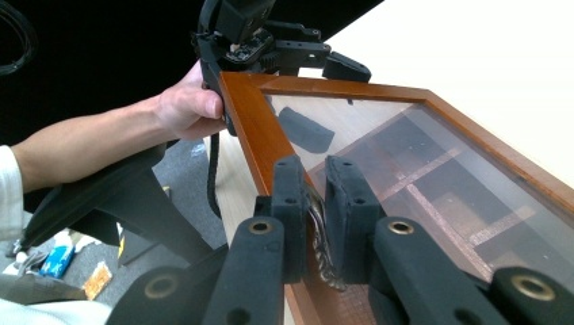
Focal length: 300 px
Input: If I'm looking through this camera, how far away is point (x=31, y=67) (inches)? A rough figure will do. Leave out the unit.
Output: 29
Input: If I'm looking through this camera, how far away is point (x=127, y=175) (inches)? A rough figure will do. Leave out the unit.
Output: 15
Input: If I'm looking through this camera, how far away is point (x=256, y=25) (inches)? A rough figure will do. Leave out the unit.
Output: 9
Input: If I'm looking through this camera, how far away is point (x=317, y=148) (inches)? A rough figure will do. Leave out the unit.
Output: 7
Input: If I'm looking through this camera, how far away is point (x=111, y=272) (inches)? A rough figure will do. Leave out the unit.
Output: 69
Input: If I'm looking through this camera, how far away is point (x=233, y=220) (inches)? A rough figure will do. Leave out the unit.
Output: 15
